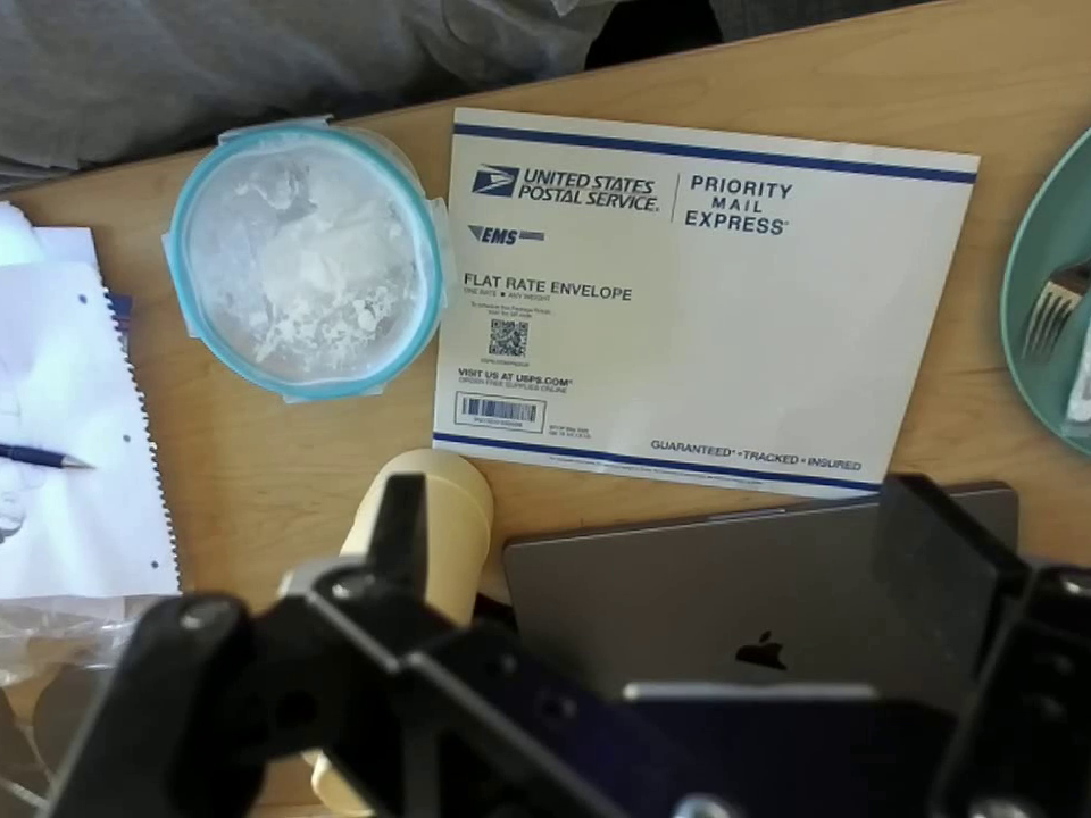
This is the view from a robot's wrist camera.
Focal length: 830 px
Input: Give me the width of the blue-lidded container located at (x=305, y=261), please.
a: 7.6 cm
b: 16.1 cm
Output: b
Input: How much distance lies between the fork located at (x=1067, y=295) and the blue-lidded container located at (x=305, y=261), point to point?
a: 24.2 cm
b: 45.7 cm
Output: b
